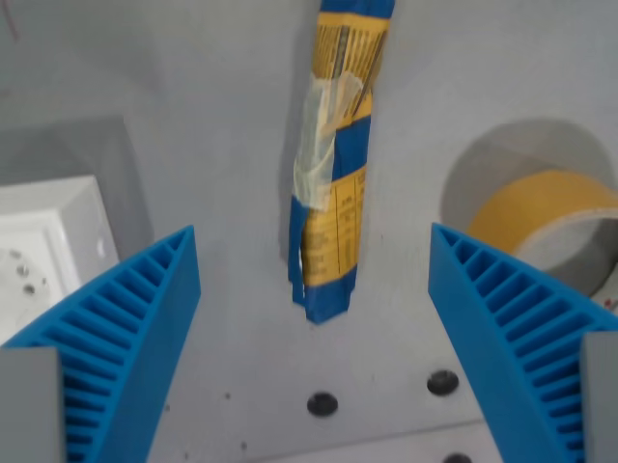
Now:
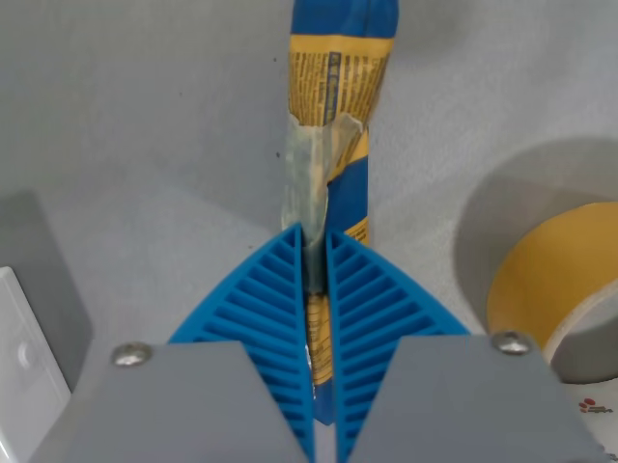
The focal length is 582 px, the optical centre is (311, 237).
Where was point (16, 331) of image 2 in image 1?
[97, 227]
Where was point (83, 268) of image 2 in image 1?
[146, 188]
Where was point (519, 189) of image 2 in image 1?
[496, 152]
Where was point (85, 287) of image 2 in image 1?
[145, 204]
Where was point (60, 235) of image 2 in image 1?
[131, 159]
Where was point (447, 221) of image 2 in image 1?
[438, 173]
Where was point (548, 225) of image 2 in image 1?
[516, 182]
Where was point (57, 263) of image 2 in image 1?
[125, 182]
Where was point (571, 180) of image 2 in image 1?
[536, 148]
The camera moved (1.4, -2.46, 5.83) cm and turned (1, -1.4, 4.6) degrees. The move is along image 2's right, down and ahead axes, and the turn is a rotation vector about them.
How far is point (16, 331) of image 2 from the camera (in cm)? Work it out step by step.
Match in image 1: (97, 227)
Lens distortion: small
Without the rotation = (97, 227) rotated by (-1, 1.4, -4.6) degrees = (113, 254)
Parallax in x = 113 − 16 = 97 px
Pixels from centre = 113 − 311 = -198 px
Depth = (focal length × move right − pixels from centre × move ahead) / parallax = (582 × 1.4 − (-198) × 5.83) / 97 = (814.8 − (-1154.34)) / 97 = 1969.14 / 97 = 20.3 cm
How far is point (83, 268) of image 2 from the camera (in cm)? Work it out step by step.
Match in image 1: (146, 188)
Lens distortion: small
Without the rotation = (146, 188) rotated by (-1, 1.4, -4.6) degrees = (158, 211)
Parallax in x = 158 − 83 = 75 px
Pixels from centre = 158 − 311 = -153 px
Depth = (focal length × move right − pixels from centre × move ahead) / parallax = (582 × 1.4 − (-153) × 5.83) / 75 = (814.8 − (-891.99)) / 75 = 1706.79 / 75 = 22.8 cm
